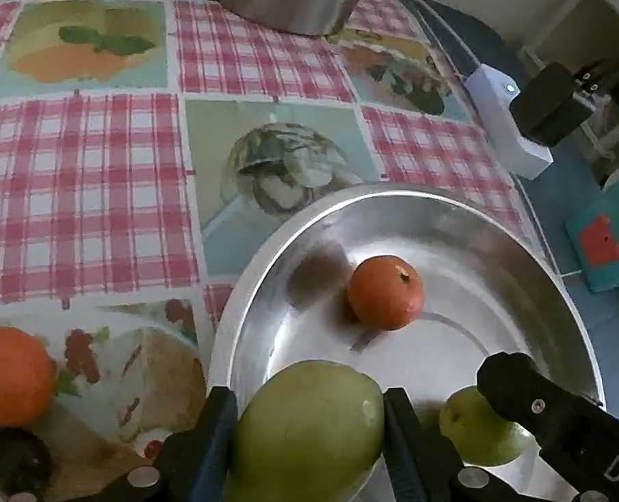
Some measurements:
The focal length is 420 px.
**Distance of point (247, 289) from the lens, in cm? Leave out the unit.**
15.2

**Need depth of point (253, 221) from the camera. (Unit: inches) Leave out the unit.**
8.1

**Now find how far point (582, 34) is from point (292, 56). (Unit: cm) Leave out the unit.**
51.6

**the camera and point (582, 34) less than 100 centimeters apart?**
Yes

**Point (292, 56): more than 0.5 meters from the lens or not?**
No

